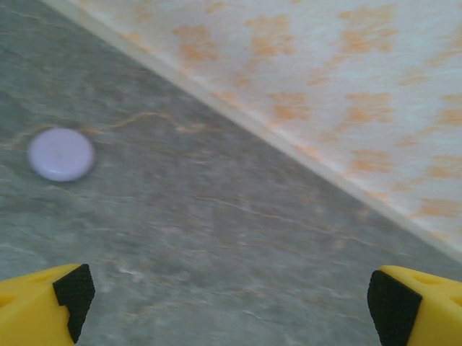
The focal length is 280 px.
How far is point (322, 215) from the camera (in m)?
0.371
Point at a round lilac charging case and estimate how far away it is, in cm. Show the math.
Pixel: (61, 154)
Edge pixels: (61, 127), (61, 181)
Span in pixels = 181 − 127 = 54 px
Physical span ≈ 5.0 cm
Depth = focal length × physical span ÷ span in pixels = 280 × 5.0 ÷ 54 = 25.9 cm
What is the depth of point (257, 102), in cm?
38.2
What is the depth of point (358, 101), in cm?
33.4
